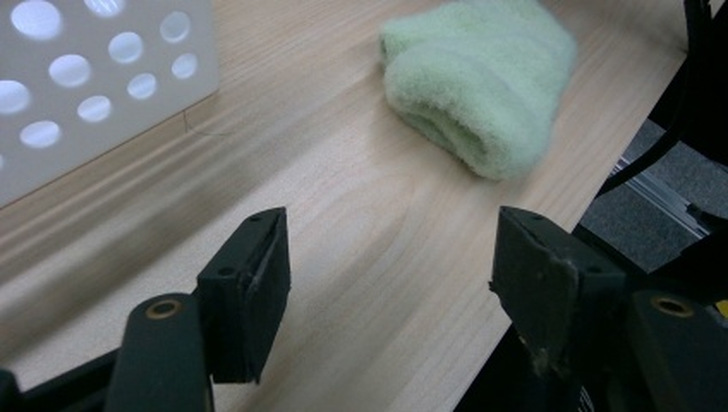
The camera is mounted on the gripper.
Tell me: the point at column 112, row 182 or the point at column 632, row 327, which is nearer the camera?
the point at column 632, row 327
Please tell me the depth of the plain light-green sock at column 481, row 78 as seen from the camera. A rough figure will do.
around 5 in
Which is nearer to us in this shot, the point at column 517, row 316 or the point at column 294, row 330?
the point at column 517, row 316
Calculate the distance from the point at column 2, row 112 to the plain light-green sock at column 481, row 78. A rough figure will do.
around 6 in
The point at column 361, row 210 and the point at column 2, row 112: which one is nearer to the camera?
the point at column 2, row 112
